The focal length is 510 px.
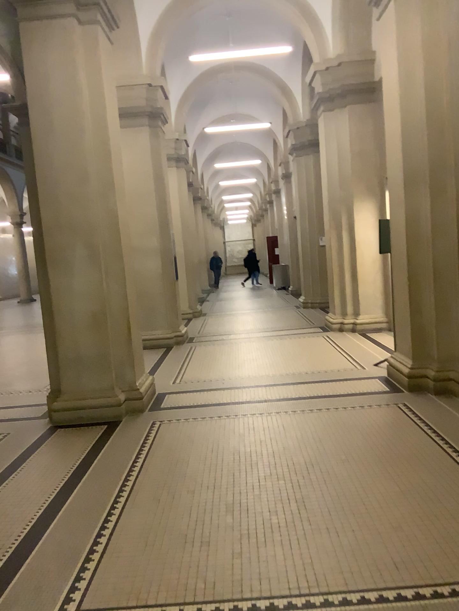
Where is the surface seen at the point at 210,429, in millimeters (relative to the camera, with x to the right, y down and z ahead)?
(-161, 1164, 4492)

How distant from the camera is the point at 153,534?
2.84 meters

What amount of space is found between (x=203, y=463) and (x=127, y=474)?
1.85 feet

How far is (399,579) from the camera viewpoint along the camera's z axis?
2.31 m

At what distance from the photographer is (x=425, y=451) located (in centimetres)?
366

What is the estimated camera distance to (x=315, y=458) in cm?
369

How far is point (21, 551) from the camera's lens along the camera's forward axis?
2.77 m

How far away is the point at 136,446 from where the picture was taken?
4.23m

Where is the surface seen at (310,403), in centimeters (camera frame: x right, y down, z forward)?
(81, 103, 496)

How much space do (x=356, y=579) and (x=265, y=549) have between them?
490mm

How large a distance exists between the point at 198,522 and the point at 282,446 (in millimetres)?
1210

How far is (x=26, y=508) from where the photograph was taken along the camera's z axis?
3.28 meters

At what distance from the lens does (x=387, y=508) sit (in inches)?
115

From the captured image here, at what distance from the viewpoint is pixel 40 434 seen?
4660 mm

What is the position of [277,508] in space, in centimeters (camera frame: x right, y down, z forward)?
(29, 125, 302)
